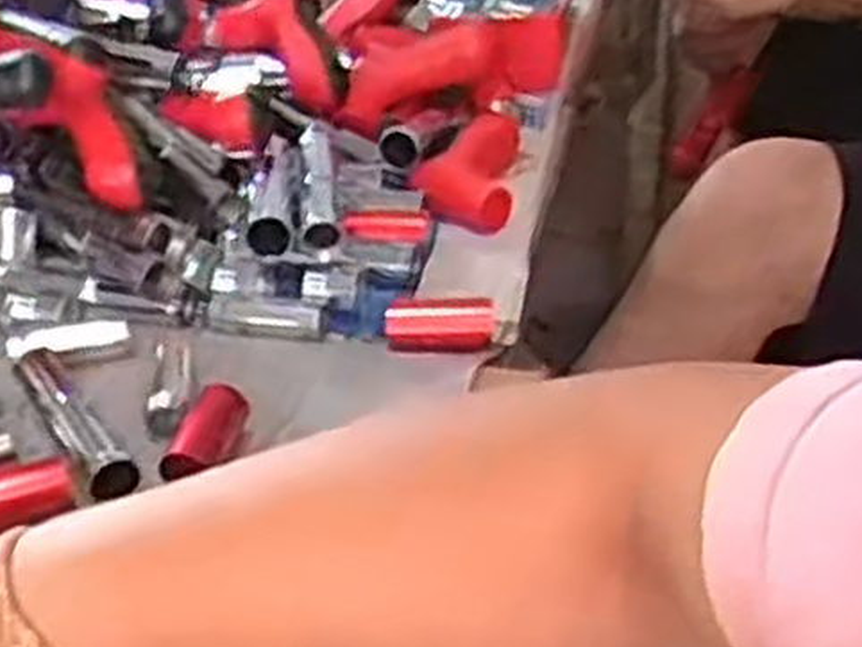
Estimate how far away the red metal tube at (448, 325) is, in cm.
78.6
